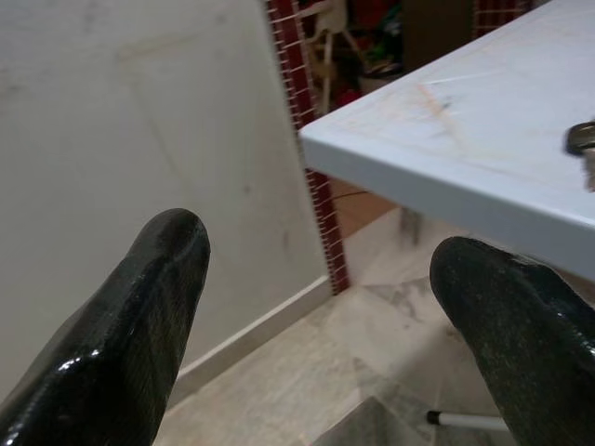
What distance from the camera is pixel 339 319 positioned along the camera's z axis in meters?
1.082

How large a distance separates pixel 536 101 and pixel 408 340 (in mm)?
745

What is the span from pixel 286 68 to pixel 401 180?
0.583 metres

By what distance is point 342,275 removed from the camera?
113.1cm

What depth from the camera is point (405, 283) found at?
1138 mm

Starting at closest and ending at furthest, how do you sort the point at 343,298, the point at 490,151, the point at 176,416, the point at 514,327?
the point at 514,327 < the point at 490,151 < the point at 176,416 < the point at 343,298

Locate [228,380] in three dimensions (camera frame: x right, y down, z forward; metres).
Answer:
(-0.189, 0.418, 1.001)

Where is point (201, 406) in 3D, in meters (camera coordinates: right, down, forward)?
(-0.250, 0.467, 0.956)

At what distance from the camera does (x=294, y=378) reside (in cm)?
96.3

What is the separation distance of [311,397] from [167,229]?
0.932m

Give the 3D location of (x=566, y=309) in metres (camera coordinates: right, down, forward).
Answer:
(0.045, 0.015, 0.063)

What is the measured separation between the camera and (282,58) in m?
0.807

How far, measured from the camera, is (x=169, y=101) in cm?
75.4

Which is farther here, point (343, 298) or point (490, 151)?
point (343, 298)

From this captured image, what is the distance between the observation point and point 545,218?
24.1cm

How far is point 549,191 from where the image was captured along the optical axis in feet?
0.829

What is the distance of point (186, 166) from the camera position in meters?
0.791

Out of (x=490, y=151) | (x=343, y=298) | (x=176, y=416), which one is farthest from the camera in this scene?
(x=343, y=298)

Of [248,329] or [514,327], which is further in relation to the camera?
[248,329]

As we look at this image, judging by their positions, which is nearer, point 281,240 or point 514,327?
point 514,327

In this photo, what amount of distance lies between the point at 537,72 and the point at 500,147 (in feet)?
0.634

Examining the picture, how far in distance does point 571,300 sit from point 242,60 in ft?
2.715

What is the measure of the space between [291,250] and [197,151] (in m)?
0.366
